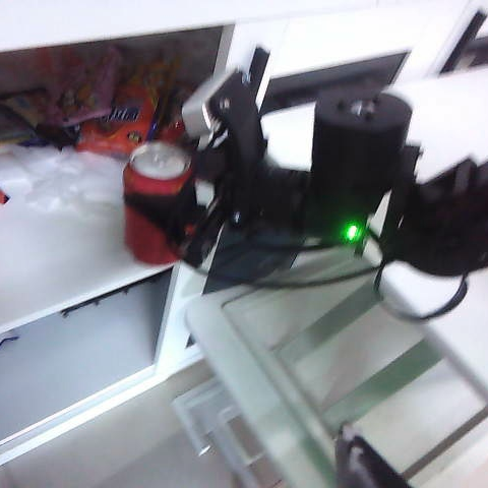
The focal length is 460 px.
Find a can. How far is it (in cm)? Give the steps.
Pixel: (157, 173)
Opposite edges: (157, 142), (157, 263)
Span in the image = 263 - 142 = 121 px
True span ~ 11.3 cm
Depth = focal length * true span / span in the image = 460 * 11.3 / 121 = 43.0 cm
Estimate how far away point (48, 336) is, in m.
1.075
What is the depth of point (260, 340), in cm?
78.8
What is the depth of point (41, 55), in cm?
85.8
